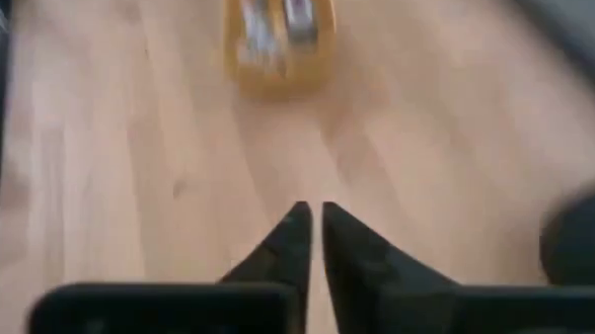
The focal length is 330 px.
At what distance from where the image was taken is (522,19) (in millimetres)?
426

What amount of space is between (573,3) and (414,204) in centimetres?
34.8

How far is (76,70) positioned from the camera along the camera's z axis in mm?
500

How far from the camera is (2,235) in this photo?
0.393m

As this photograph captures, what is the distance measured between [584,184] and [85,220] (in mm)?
540

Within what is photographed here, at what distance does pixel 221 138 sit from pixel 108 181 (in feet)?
0.500

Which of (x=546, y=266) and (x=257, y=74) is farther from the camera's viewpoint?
(x=257, y=74)

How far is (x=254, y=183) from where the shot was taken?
1.236ft

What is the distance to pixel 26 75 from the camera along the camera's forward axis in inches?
20.17

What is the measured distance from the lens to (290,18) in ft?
1.152

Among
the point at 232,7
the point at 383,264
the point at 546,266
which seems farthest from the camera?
the point at 232,7

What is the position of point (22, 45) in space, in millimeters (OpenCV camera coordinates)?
(-475, -211, 547)

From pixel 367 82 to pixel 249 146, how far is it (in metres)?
0.167

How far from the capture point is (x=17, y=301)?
355mm

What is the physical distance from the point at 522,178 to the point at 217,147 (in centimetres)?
33.5

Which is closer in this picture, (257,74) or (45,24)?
(257,74)

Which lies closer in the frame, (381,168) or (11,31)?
(381,168)

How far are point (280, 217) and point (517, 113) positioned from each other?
286mm

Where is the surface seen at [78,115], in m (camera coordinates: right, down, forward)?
(-0.314, -0.073, 0.459)

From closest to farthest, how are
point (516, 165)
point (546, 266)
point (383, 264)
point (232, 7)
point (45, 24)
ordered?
point (383, 264) < point (546, 266) < point (516, 165) < point (232, 7) < point (45, 24)

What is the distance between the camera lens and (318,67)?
0.367 m

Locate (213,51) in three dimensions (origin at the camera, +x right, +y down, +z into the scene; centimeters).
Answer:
(-12.3, -16.9, 47.6)

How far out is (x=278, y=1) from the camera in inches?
18.24
